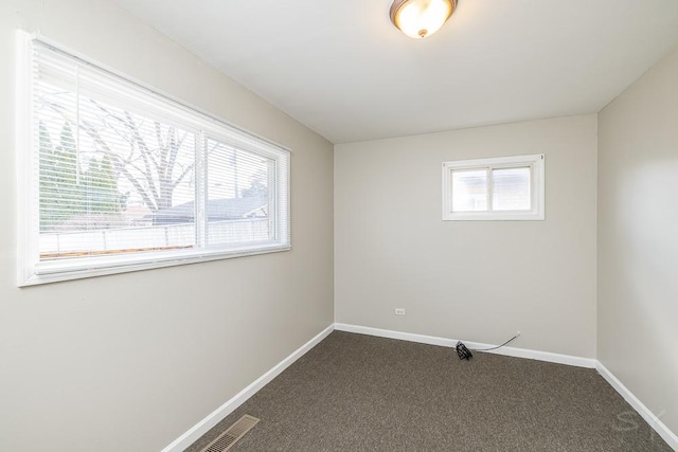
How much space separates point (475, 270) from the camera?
10.6ft

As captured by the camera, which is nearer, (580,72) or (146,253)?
(146,253)

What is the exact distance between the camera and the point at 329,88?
2.32 m

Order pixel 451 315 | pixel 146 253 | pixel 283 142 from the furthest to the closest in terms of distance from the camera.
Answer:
1. pixel 451 315
2. pixel 283 142
3. pixel 146 253

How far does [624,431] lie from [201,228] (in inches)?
125

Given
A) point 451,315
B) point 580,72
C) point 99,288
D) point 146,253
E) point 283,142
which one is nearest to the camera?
point 99,288

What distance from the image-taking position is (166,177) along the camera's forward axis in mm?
1773

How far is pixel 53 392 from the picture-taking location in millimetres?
1239

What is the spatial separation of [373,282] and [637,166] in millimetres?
2630

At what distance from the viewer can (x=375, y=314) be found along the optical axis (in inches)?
145

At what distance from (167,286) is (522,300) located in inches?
129

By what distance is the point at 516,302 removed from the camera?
3066 mm

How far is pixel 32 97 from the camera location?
3.85ft

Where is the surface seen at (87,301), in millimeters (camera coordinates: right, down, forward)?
(-1178, 352, 1352)

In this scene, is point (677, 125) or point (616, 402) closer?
point (677, 125)

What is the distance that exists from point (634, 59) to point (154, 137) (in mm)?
3081

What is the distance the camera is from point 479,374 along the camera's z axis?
269cm

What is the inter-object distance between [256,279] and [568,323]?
3.07 m

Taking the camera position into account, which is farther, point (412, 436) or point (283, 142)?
point (283, 142)

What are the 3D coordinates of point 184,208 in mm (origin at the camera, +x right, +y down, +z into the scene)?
(-1016, -119, 1901)

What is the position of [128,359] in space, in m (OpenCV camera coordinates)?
(-1.11, 0.70, 1.52)

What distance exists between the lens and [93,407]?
54.0 inches

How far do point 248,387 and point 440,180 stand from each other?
9.28 ft
